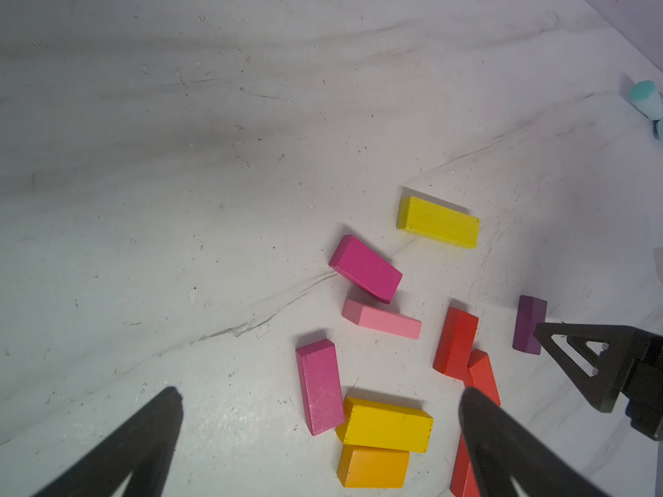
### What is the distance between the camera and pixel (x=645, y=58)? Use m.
I'd estimate 0.458 metres.

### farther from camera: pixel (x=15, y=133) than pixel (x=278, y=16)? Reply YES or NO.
NO.

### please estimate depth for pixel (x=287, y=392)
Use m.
0.220 metres or so.

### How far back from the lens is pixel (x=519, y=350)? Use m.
Estimated at 0.326 metres.

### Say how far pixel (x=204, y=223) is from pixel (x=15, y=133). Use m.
approx 0.108 metres

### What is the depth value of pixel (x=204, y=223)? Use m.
Approximately 0.193 metres.

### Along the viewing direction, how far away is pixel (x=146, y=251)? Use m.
Maybe 0.179 metres.

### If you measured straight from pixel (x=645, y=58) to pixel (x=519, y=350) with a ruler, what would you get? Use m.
roughly 0.506 metres

